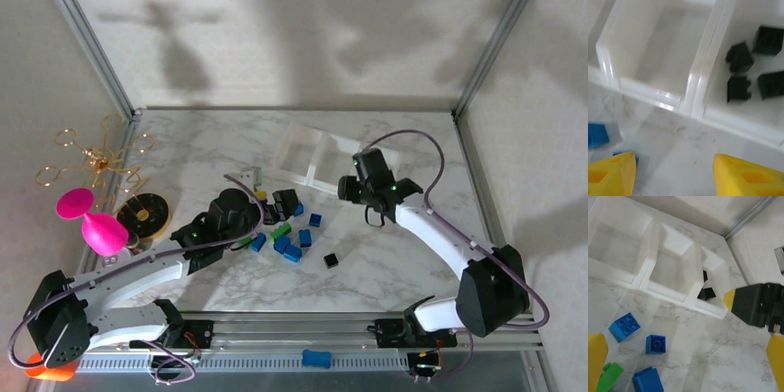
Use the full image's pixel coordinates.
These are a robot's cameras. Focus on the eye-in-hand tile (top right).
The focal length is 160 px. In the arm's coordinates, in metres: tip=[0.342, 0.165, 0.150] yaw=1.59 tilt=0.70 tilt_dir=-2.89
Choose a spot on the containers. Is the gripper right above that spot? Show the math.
Containers: pixel (665, 98)
Where the gripper would land: (694, 148)
Offset right in the picture ≈ -0.030 m
Offset up in the picture ≈ 0.063 m
Picture right, in the arm's axes = (cos(yaw), sin(yaw)) = (cos(1.59), sin(1.59)) = (-0.019, 1.000)
Picture up, in the arm's axes = (-sin(yaw), cos(yaw)) = (-1.000, -0.019)
Move = offset right × picture right + offset up × picture up = -0.030 × (-0.019, 1.000) + 0.063 × (-1.000, -0.019) = (-0.062, -0.031) m
Goal = tip + move = (0.342, 0.165) + (-0.062, -0.031) = (0.280, 0.134) m
Length of the move = √((-0.062)² + (-0.031)²) = 0.069 m
Lined up (within 0.02 m)? 0.069 ≥ 0.02, so no
